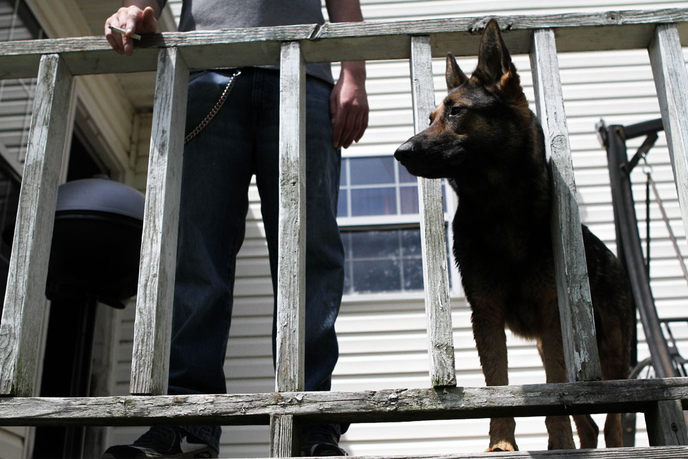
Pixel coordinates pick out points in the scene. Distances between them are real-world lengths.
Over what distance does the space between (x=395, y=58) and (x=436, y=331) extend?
835mm

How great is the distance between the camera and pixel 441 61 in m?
6.34

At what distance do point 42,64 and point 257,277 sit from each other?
4.08 m

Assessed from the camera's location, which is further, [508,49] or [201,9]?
[201,9]

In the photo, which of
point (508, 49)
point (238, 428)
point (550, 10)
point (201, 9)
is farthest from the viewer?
point (550, 10)

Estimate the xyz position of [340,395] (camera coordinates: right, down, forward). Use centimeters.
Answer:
(-1, 37, 150)

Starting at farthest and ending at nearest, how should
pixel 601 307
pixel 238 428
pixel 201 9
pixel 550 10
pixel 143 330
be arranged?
1. pixel 550 10
2. pixel 238 428
3. pixel 601 307
4. pixel 201 9
5. pixel 143 330

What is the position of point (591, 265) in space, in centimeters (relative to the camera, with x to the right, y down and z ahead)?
(102, 15, 274)

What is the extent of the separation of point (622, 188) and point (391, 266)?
7.00ft

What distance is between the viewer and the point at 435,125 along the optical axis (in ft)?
7.74

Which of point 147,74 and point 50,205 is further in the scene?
point 147,74

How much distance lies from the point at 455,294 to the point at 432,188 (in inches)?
151

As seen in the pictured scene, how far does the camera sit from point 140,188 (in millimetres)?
6035

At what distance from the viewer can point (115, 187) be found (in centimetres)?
326

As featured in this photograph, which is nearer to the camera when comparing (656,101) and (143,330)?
(143,330)

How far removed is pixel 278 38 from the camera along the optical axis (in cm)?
188

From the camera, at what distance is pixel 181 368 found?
2.12 m

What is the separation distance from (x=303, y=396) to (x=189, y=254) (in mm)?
939

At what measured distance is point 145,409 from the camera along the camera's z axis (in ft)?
4.99

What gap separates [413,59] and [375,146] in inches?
171

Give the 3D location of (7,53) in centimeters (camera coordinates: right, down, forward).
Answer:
(-97, -51, 192)

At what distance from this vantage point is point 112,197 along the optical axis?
10.3 feet

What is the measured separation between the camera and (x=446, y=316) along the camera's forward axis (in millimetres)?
1559
